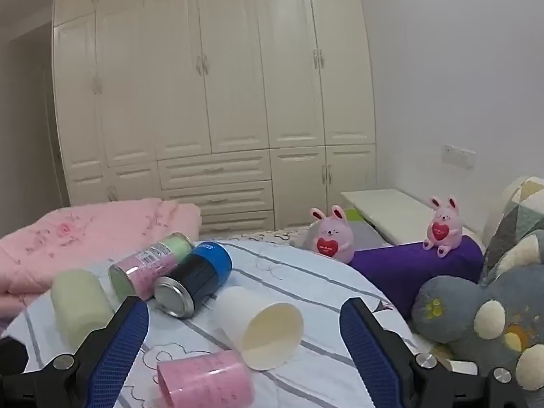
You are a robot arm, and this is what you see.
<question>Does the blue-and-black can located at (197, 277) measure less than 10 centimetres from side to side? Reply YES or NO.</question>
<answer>YES</answer>
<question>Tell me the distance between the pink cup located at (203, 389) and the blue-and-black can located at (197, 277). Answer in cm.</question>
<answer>18.4</answer>
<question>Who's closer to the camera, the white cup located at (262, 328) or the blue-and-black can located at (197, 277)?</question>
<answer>white cup</answer>
